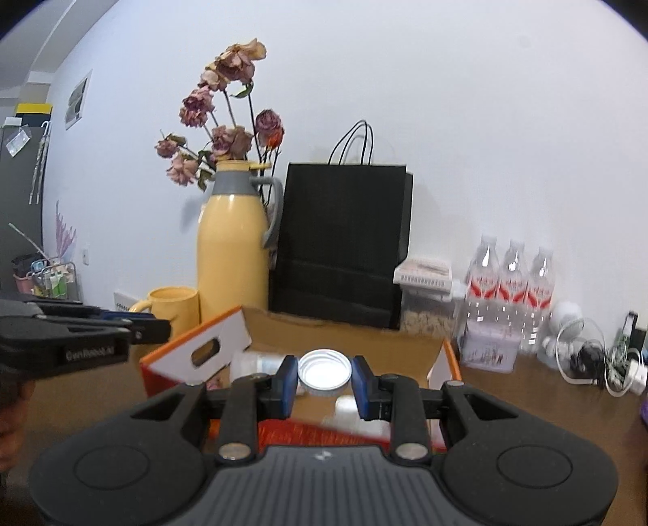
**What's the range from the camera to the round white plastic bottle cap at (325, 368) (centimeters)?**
Around 14.0 cm.

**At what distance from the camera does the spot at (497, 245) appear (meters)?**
Around 0.530 m.

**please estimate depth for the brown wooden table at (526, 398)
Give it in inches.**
Around 14.3 in.

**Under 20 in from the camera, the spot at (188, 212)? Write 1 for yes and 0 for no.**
0

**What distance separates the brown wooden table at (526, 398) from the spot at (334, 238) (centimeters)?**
Around 43.7 cm.

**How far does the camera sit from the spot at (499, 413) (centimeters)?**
Around 7.0 cm.

